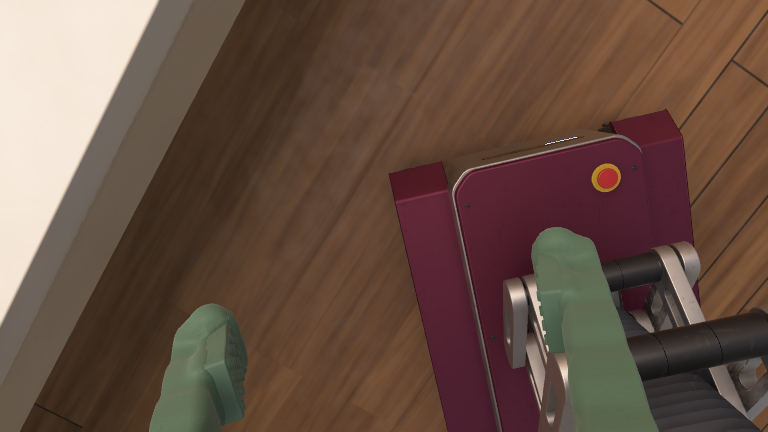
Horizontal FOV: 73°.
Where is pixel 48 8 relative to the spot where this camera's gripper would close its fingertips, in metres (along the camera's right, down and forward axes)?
(-0.214, -0.159, 0.156)

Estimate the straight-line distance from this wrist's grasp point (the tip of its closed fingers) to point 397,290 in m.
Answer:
1.02

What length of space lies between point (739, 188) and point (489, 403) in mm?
724

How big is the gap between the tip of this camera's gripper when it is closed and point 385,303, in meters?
1.03

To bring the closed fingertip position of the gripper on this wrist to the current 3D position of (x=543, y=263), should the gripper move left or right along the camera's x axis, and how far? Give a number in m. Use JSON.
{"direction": "right", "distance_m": 0.045}

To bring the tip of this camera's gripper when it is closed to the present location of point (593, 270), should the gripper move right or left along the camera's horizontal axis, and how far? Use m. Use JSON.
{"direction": "right", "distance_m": 0.056}

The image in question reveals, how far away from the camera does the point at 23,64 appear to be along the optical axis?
0.34 m

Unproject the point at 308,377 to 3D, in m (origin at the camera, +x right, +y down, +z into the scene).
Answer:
(-0.181, 0.387, 1.236)

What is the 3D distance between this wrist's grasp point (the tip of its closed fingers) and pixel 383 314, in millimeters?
1046

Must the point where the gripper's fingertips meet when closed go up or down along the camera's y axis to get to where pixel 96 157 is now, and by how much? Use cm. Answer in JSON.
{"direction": "up", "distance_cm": 7.0}

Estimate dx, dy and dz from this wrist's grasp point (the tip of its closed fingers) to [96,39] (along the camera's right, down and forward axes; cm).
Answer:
(-18.6, -14.1, 16.0)

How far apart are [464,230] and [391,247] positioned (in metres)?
0.31

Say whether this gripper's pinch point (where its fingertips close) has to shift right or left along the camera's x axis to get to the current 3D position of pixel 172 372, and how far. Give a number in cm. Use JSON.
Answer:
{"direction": "left", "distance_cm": 5.7}

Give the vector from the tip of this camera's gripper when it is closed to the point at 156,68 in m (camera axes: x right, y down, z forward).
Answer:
(-0.168, -0.136, 0.208)

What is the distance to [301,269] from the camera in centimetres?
117.1

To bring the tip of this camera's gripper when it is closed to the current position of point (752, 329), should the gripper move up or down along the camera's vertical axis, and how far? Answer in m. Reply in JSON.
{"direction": "down", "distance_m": 0.082}

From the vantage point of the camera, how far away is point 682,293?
678 mm

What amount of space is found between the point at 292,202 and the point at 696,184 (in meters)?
0.89

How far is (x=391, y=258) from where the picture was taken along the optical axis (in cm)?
116.6

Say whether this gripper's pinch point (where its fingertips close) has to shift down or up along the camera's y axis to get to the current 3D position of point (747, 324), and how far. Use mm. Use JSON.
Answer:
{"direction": "down", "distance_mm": 78}
